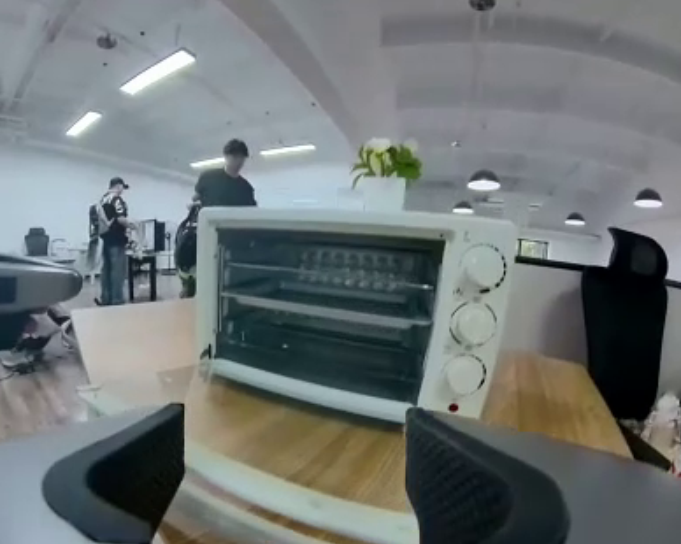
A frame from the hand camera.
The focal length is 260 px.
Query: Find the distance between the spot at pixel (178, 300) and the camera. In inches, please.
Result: 32.7 inches from the camera.
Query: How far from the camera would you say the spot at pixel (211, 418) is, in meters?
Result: Maybe 0.289 meters.
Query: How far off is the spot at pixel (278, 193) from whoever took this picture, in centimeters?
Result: Approximately 588.9 centimeters.
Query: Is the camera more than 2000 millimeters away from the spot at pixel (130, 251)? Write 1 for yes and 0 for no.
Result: 1
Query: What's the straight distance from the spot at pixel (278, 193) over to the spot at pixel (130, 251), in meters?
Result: It comes to 3.565 meters.
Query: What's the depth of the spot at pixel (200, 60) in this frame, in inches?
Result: Looks like 113.2 inches.
